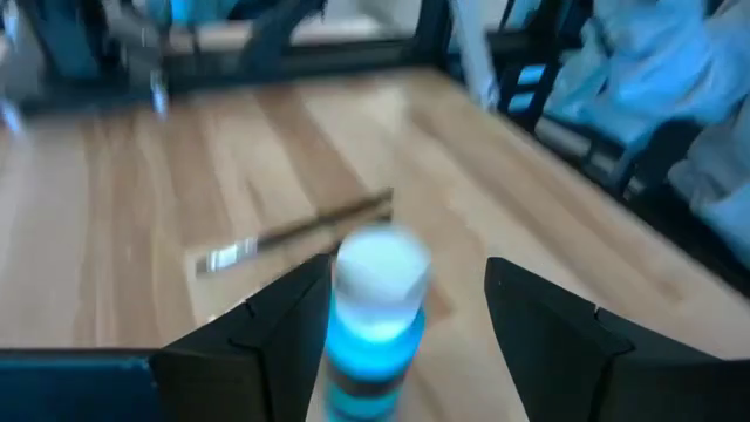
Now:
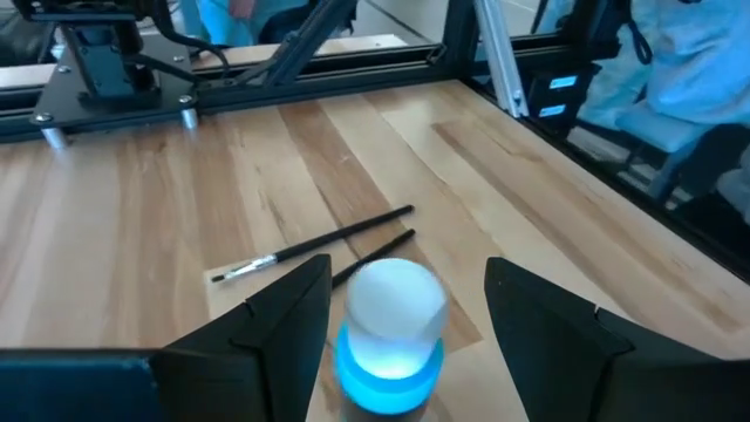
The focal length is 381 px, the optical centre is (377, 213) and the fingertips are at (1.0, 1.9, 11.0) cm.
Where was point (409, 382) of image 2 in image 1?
[392, 347]
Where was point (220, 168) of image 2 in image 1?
[195, 150]
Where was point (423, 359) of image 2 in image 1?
[406, 323]
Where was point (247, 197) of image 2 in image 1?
[224, 179]
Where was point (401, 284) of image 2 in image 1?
[383, 256]
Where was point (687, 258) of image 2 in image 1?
[648, 243]
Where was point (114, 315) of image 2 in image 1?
[89, 295]
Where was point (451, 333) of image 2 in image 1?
[430, 308]
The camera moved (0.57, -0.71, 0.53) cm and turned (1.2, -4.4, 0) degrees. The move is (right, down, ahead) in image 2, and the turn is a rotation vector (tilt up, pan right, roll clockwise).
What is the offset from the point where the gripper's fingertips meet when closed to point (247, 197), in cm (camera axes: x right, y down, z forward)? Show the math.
Same point in image 1: (224, 179)
Lens distortion: small
Without the rotation = (224, 179) rotated by (-1.2, 4.4, 0) degrees = (257, 188)
Disparity in x = 257 - 247 = 10 px
Pixels from centre = 257 - 377 = -120 px
Depth = (focal length * move right - pixels from centre * move ahead) / disparity = (381 * 0.57 - (-120) * 0.53) / 10 = (217.17 - (-63.6)) / 10 = 280.77 / 10 = 28.1 cm
Right of the camera = (x - centre x) * depth / focal length = (247 - 377) * 28.1 / 381 = -9.6 cm
Down from the camera = (y - centre y) * depth / focal length = (197 - 213) * 28.1 / 381 = -1.2 cm
Offset = (right, down, depth) - fingertips = (-9.6, -1.2, 28.1) - (1.0, 1.9, 11.0) = (-10.6, -3.1, 17.1) cm
Would closing now pinch that exact spot? no
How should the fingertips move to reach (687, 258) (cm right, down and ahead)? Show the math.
Same point in image 1: (648, 243)
Lens distortion: small
Without the rotation = (648, 243) rotated by (-1.2, 4.4, 0) degrees = (695, 253)
Disparity in x = 695 - 687 = 8 px, too small to triangulate
Depth by eye ~ 25.5 cm
Right of the camera ~ 21.1 cm
Down from the camera ~ 3.0 cm
Offset = (right, down, depth) - fingertips = (21.1, 3.0, 25.5) - (1.0, 1.9, 11.0) = (20.1, 1.1, 14.5) cm
Would closing now pinch that exact spot? no
